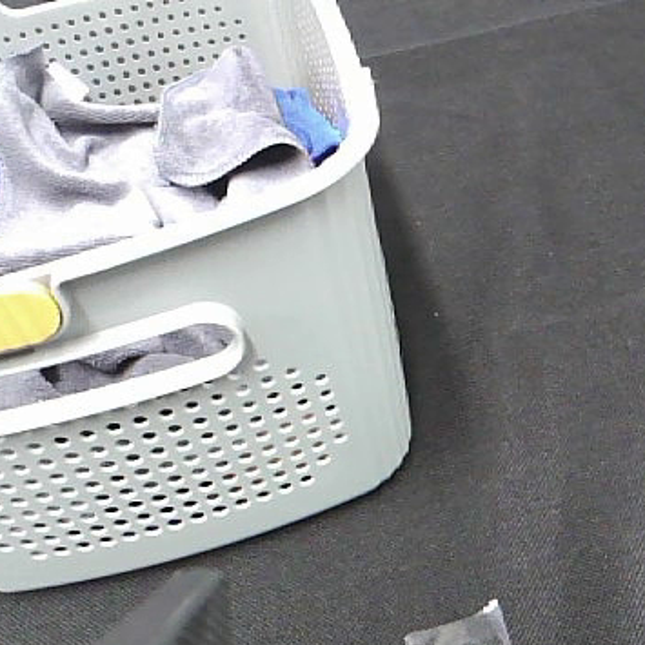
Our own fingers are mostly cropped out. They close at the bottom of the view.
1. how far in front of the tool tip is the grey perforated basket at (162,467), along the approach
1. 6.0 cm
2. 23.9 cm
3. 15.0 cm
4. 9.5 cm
2.
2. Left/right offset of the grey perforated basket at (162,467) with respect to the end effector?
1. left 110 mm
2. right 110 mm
1.
